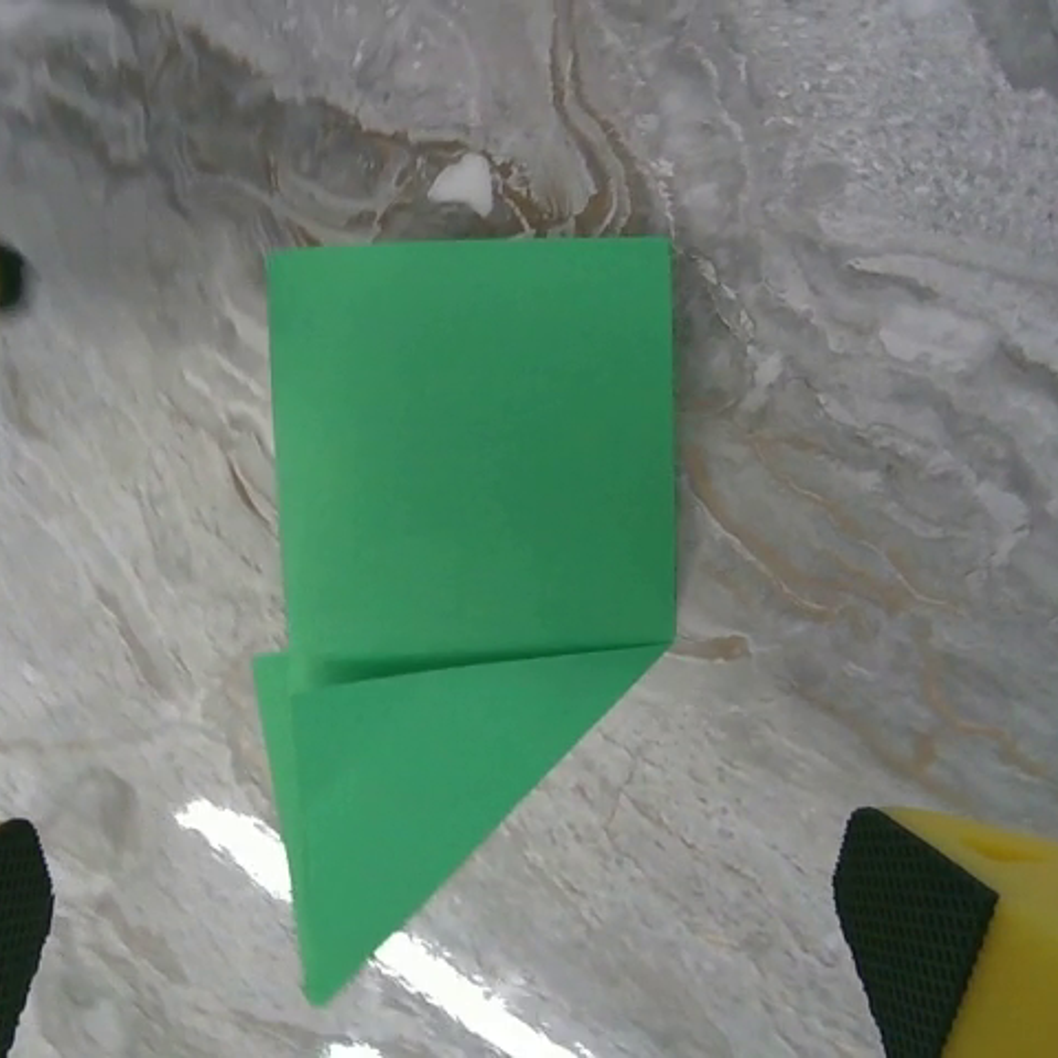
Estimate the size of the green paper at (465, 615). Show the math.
Real size: about 15.0 cm
Opposite edges: (465, 243), (465, 856)
Apparent size = 856 - 243 = 613 px
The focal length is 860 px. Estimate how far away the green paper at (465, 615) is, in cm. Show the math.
Distance = focal length * real size / apparent size = 860 * 15.0 / 613 = 21.0 cm
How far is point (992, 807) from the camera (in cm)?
18.3
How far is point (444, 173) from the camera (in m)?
0.259
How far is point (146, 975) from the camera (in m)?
0.242
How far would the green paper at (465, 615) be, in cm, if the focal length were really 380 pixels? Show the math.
Distance = focal length * real size / apparent size = 380 * 15.0 / 613 = 9.3 cm
